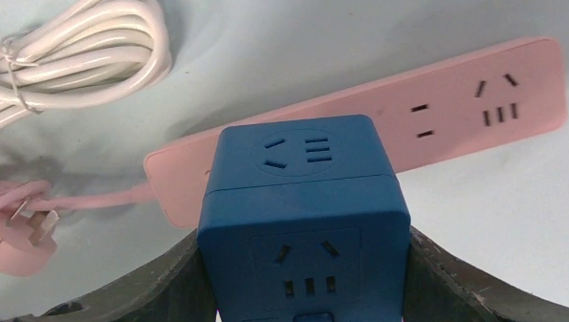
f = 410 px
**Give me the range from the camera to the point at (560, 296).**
The point at (560, 296) sits about 23.5 cm away.

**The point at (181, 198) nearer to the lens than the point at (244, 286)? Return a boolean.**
false

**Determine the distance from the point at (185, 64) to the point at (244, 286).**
About 14.2 cm.

